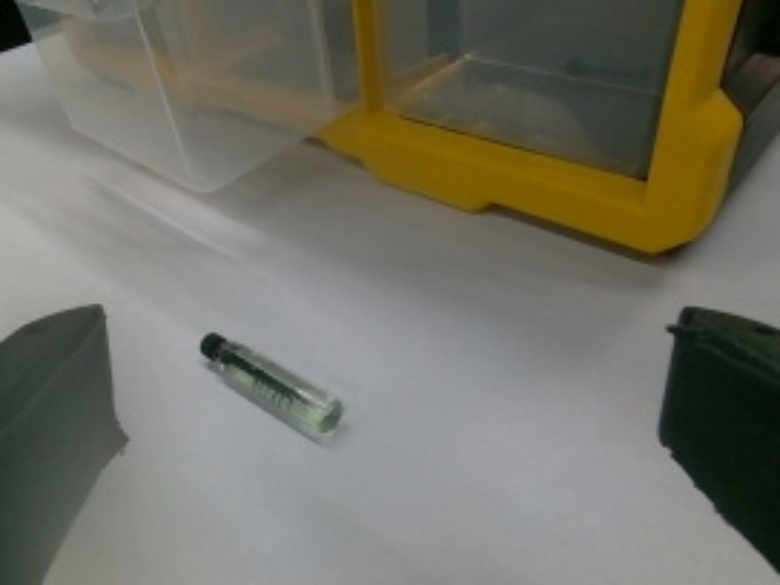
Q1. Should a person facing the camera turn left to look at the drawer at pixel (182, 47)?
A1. no

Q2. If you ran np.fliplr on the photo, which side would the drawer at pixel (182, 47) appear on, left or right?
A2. right

